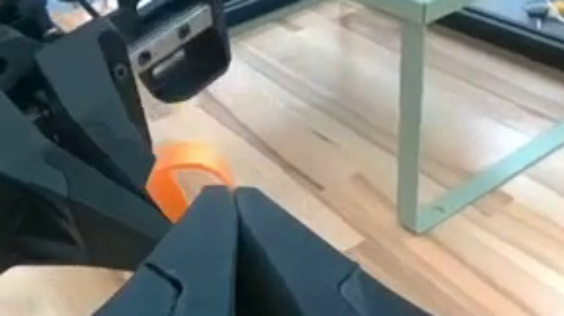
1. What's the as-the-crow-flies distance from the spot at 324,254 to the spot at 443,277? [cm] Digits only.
32
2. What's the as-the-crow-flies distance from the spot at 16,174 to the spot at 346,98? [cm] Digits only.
40
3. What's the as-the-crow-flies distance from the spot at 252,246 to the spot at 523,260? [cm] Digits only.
34
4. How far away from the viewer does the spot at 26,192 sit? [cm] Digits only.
16
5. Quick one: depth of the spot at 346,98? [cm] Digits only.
54
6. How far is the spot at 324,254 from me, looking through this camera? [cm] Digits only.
8
